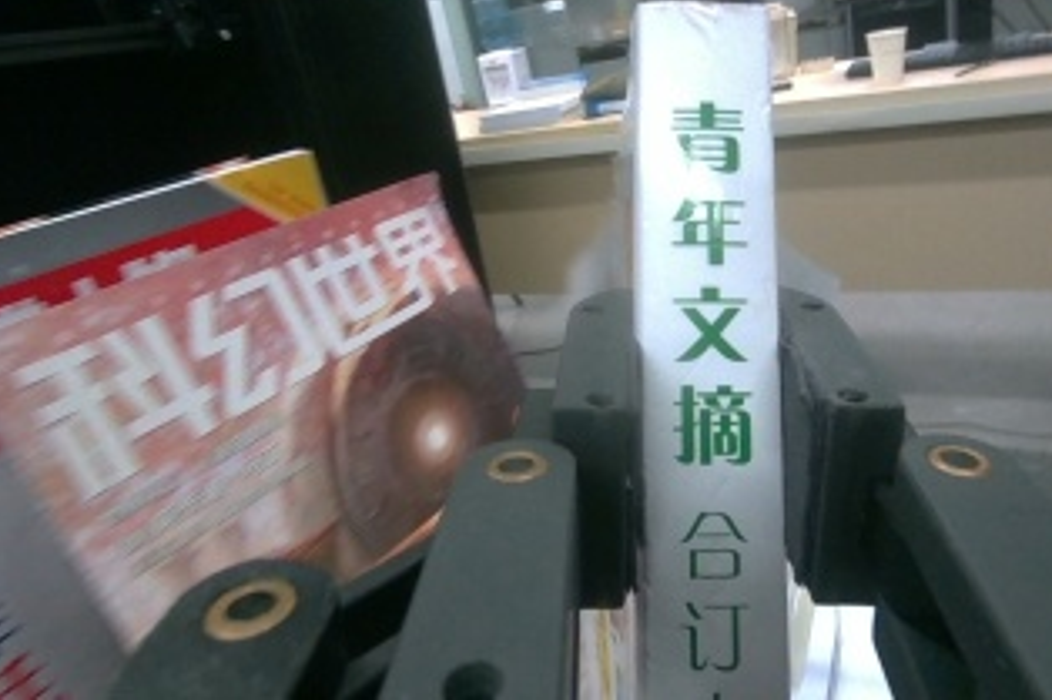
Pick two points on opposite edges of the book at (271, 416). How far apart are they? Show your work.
Actual size ≈ 17.8 cm
Edge pixels: (40, 500), (497, 335)
Size in pixels = √((497 - 40)² + (500 - 335)²) = 486 px
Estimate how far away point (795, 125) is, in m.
1.423
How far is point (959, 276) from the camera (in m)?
1.446
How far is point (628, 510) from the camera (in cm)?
8.1
